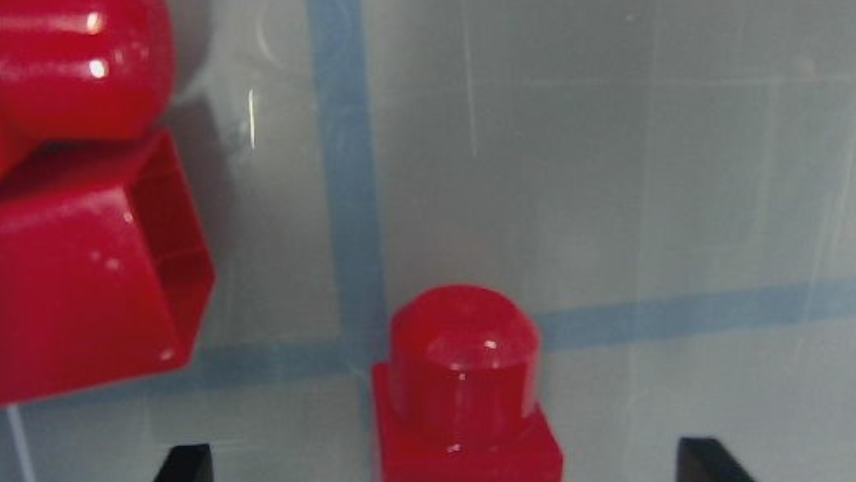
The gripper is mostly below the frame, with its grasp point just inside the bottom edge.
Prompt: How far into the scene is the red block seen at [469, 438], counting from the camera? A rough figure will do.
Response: 13 centimetres.

